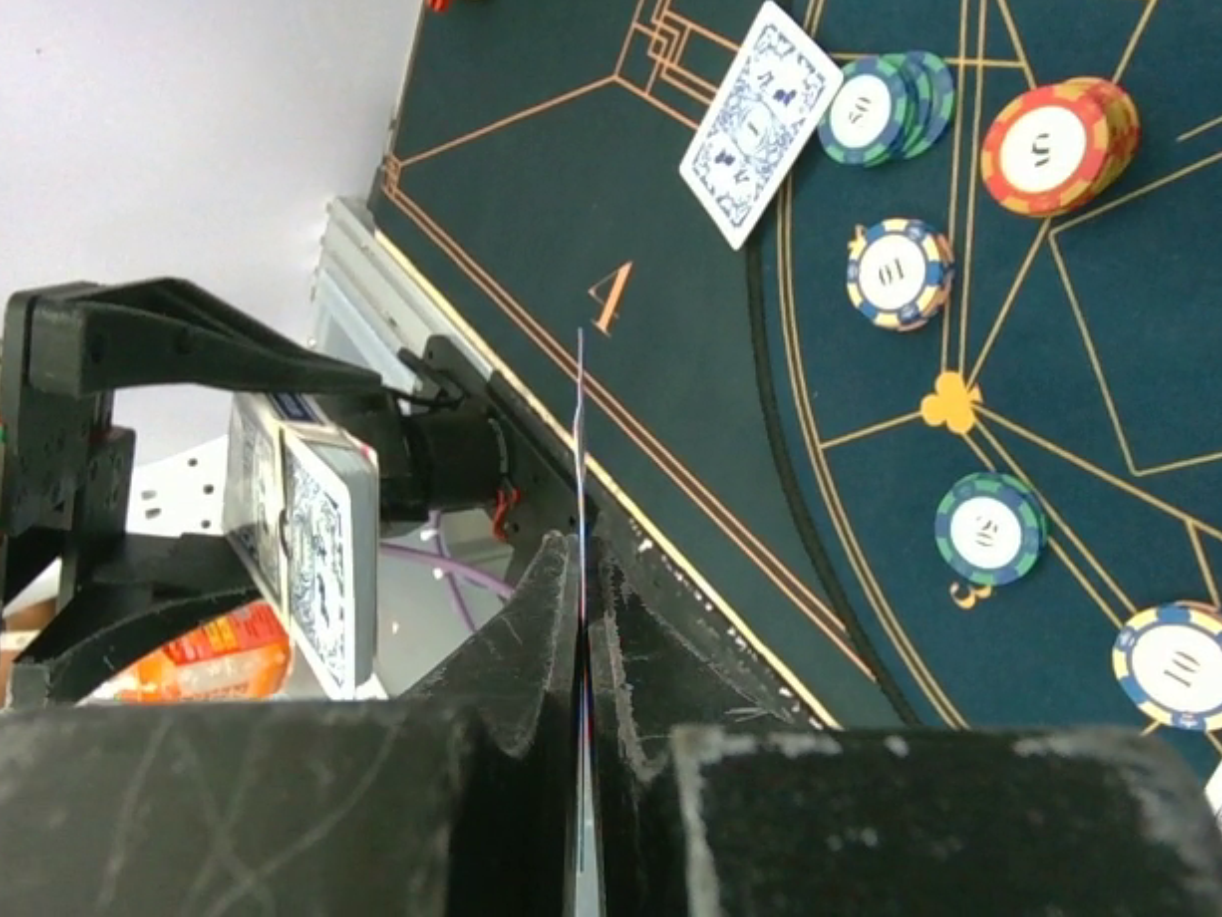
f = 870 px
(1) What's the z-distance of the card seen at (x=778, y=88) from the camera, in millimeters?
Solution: 369mm
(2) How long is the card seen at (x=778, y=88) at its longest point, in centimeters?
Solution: 8.7cm
